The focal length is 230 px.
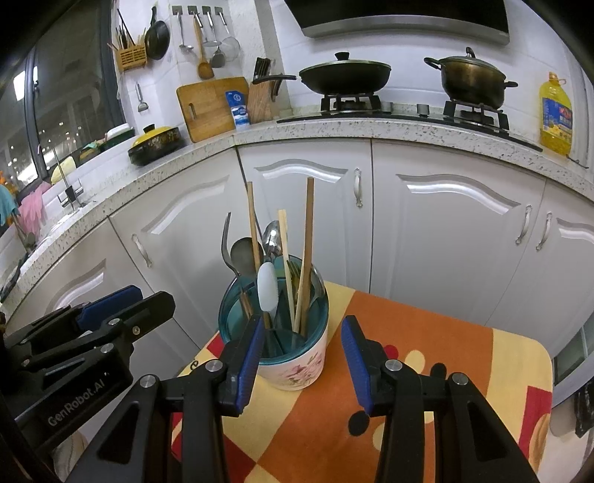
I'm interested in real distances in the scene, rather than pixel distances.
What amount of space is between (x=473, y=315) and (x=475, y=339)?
1.374 ft

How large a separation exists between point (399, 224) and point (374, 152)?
19.9 centimetres

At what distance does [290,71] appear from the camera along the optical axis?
87.8 centimetres

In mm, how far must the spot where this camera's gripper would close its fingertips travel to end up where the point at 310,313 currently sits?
120

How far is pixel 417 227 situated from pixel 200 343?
81.6cm

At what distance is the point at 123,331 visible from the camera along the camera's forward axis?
3.38 inches

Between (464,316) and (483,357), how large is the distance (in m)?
0.44

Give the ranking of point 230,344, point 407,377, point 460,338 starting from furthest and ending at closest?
point 460,338 → point 230,344 → point 407,377

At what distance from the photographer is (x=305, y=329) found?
0.844 feet

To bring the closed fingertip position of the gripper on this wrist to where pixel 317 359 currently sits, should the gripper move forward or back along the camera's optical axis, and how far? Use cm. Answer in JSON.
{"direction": "forward", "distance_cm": 10.6}

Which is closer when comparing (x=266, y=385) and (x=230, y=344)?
(x=230, y=344)

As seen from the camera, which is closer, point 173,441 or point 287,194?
point 173,441

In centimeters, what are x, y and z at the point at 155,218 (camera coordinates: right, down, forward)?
(-38.6, -12.2, 51.9)

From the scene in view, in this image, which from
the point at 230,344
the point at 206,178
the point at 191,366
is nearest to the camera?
the point at 230,344

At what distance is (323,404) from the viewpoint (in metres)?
0.25

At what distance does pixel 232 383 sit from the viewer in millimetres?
72

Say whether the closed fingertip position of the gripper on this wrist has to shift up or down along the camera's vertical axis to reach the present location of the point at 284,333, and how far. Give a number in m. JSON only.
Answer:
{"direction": "down", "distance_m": 0.046}

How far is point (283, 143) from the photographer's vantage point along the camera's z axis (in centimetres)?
58.4

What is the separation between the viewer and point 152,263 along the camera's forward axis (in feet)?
1.79

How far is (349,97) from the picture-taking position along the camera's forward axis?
26.34 inches

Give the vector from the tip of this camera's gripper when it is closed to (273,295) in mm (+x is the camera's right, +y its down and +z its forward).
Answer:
(-30, -1, 128)

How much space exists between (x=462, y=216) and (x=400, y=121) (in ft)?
0.86

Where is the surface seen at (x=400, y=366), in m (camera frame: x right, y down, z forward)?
(0.039, 0.039, 0.076)

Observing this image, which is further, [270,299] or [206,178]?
[206,178]

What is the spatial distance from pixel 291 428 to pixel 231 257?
223 millimetres

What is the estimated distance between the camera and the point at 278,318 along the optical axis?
268 millimetres

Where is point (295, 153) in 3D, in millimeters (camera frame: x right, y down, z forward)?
(-11, -310, 589)
